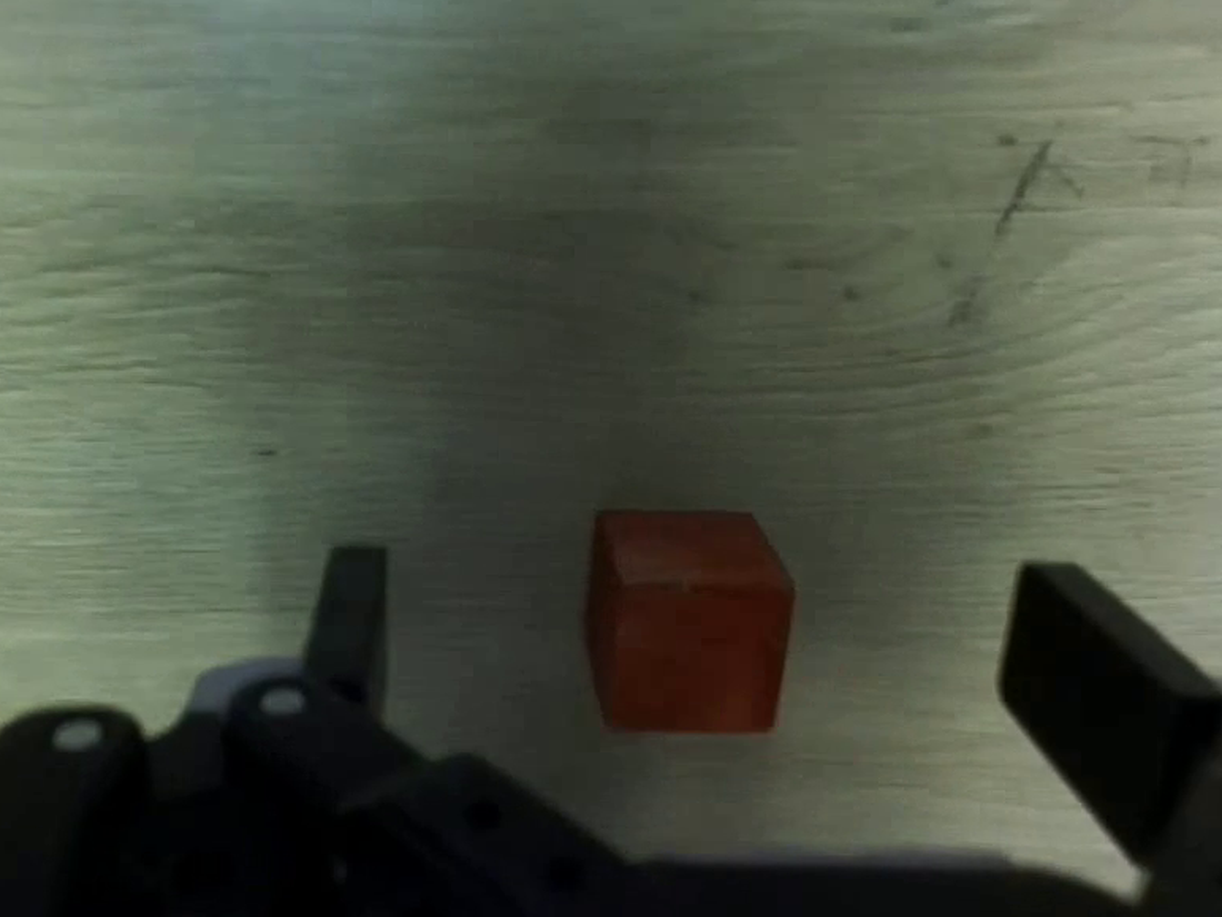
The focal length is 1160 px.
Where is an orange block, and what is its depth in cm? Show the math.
Pixel: (692, 643)
Opposite edges: (687, 731), (691, 511)
Size in the image = √((691 − 687)² + (731 − 511)²) = 220 px
True size ≈ 5.2 cm
Depth = focal length × true size / size in the image = 1160 × 5.2 / 220 = 27.4 cm
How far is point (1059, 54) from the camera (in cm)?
24.6
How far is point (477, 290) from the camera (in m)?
0.263
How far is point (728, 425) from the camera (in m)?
0.279
